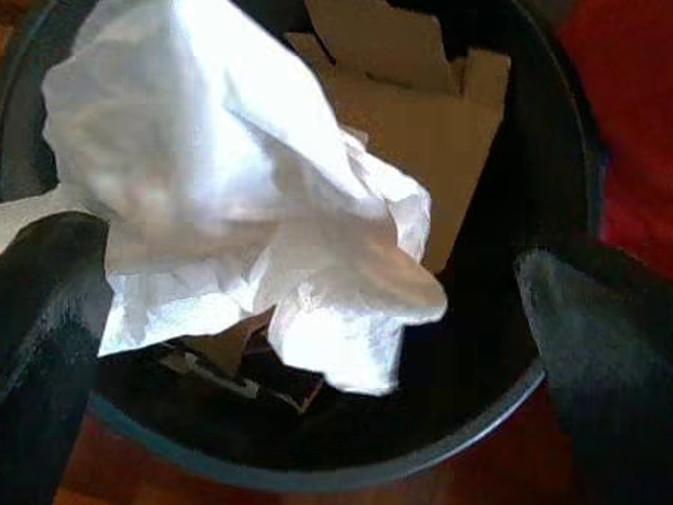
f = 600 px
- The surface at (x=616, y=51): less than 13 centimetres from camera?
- No.
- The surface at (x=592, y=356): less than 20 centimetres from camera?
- Yes.
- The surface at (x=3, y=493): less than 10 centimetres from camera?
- Yes.
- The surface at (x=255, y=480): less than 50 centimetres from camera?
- Yes.
